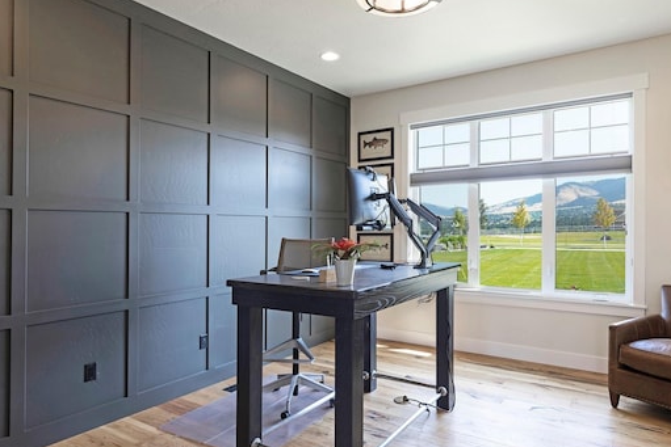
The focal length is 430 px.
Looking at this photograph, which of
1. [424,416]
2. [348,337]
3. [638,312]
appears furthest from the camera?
[638,312]

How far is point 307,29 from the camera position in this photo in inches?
130

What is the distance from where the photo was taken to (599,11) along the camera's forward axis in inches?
113

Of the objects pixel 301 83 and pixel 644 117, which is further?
pixel 301 83

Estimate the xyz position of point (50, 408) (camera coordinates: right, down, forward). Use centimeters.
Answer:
(-161, 106, 256)

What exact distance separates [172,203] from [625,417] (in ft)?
11.2

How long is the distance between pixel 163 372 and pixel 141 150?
5.17 feet

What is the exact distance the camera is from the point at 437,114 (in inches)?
172

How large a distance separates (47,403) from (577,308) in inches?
153

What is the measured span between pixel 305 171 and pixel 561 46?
2599 millimetres

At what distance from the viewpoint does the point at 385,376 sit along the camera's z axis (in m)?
3.05

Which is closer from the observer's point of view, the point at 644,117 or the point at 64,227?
the point at 64,227

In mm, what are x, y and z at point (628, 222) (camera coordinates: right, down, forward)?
(2476, -10, 3441)

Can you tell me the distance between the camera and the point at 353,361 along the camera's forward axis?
6.18ft

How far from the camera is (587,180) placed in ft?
12.0

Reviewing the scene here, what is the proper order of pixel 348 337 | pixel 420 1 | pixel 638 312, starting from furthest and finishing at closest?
pixel 638 312, pixel 420 1, pixel 348 337

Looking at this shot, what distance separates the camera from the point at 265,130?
13.1 ft

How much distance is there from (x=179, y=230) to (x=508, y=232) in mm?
2947

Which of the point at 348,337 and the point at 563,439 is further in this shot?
the point at 563,439

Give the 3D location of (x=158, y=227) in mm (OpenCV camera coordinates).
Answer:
(-1240, 28, 3110)

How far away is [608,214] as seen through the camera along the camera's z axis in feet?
11.7

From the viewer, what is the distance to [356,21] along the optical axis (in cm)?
314

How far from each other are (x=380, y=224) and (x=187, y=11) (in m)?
2.03
